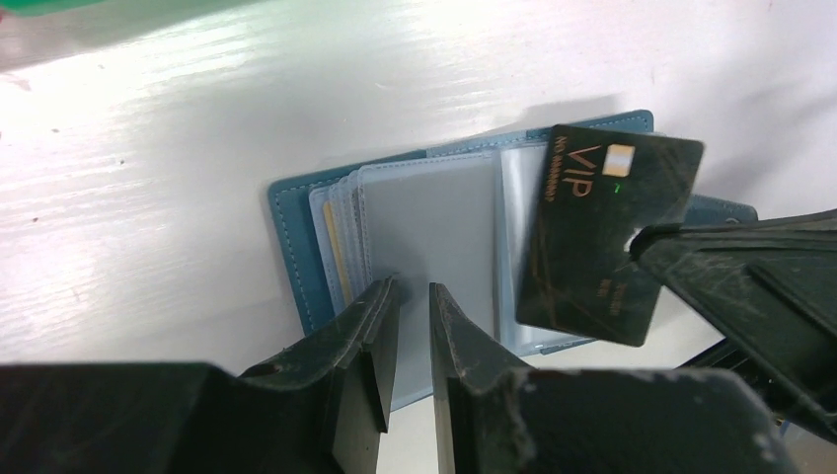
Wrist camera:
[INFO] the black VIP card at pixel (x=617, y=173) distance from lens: 6 inches.
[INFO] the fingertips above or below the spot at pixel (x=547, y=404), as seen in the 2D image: Above.
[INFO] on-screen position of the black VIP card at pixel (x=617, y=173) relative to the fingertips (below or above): Above.
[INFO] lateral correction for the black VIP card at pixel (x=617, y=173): Right.
